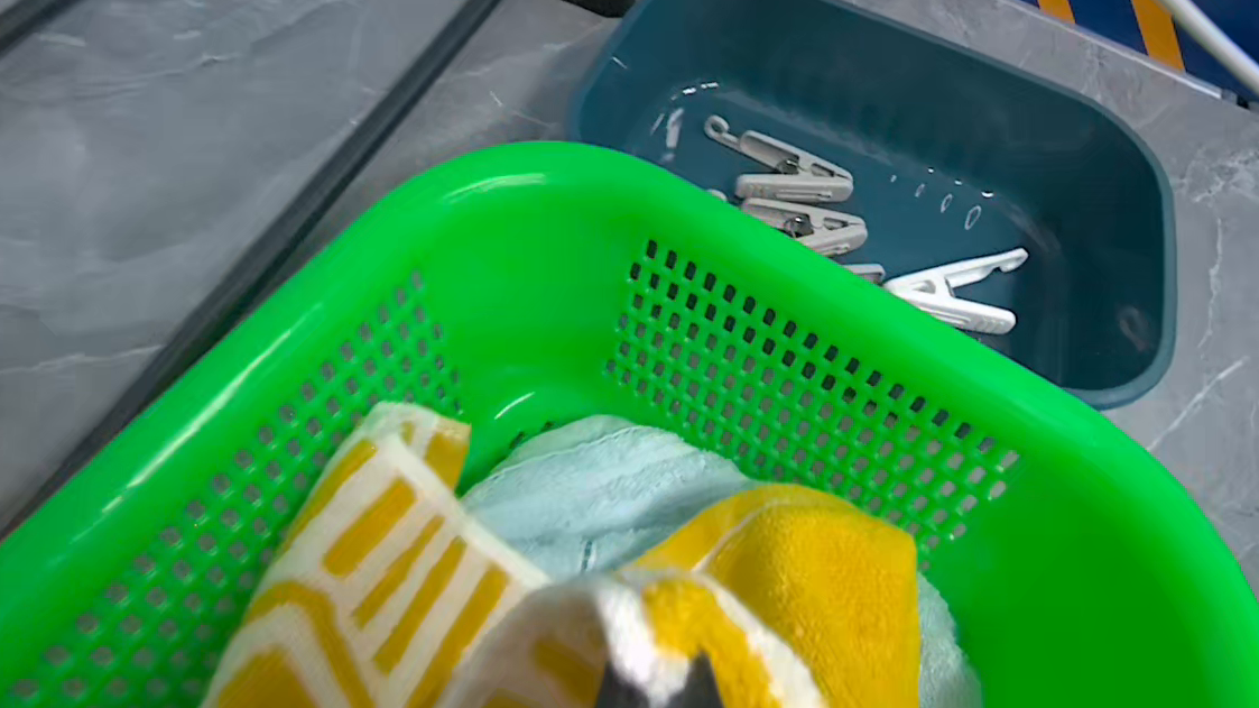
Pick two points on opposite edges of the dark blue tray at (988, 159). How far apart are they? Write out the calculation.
Real size ≈ 25.3 cm
Edges: (629, 14), (1174, 295)
Size in the image = √((1174 − 629)² + (295 − 14)²) = 613 px
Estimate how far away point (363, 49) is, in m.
0.407
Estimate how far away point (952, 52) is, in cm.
36.1
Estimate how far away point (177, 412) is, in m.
0.182
